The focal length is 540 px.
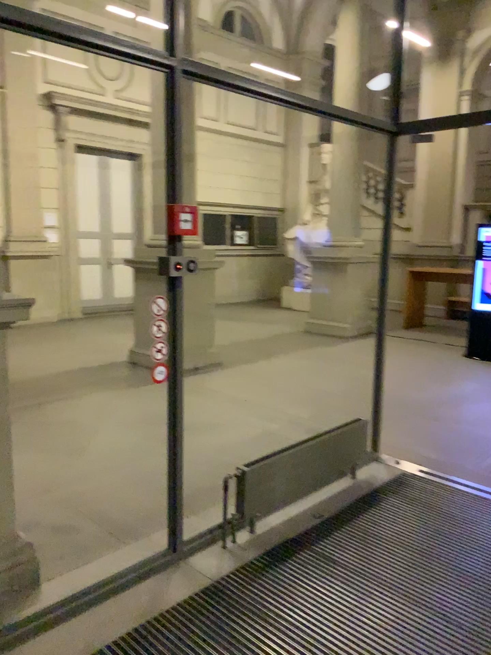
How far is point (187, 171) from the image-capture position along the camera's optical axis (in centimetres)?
249

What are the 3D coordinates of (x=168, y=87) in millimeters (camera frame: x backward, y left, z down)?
(-2371, 330, -1018)

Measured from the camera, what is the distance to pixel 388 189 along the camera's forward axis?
3.73 metres

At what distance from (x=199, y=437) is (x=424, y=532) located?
1900 mm

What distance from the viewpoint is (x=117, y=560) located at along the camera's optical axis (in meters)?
2.61

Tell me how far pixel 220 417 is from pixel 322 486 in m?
1.52

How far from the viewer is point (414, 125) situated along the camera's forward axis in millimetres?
3615

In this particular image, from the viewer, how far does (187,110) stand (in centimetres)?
244

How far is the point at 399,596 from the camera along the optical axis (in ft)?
8.00

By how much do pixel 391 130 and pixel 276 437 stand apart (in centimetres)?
254

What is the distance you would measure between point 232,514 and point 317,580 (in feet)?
1.75

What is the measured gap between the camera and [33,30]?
1938 mm

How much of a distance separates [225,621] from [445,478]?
6.70 ft

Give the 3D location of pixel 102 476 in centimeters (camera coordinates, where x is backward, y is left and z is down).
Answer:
(-359, 94, 103)

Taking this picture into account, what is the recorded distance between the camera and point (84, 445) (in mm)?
4113

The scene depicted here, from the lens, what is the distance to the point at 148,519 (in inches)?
120

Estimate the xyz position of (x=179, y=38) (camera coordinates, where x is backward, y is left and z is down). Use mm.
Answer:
(-2371, 286, -1230)

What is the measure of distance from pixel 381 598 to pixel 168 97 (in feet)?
7.92
